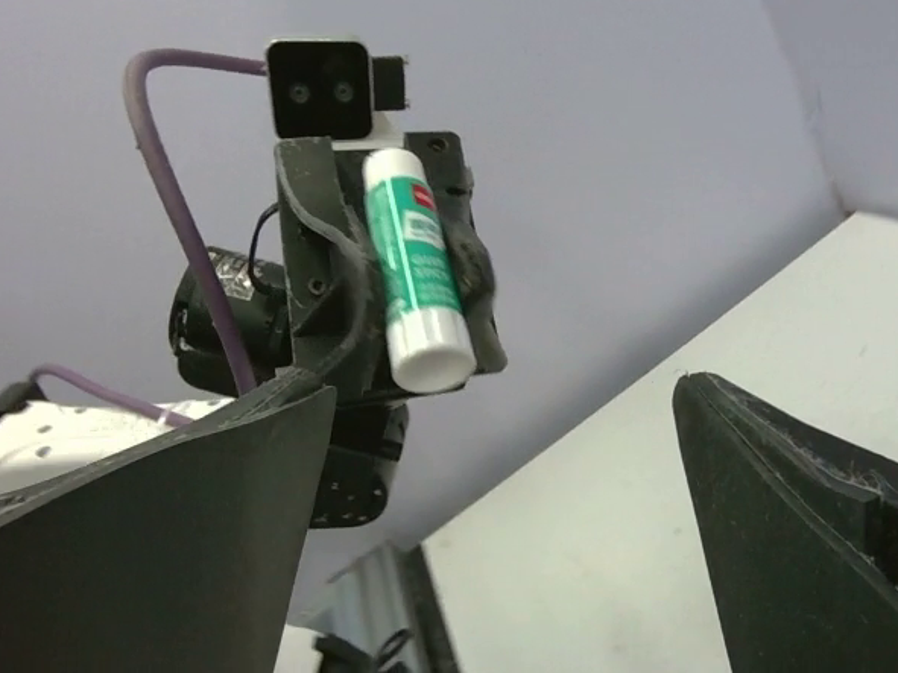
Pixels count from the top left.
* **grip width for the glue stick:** 17 mm
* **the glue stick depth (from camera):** 153 mm
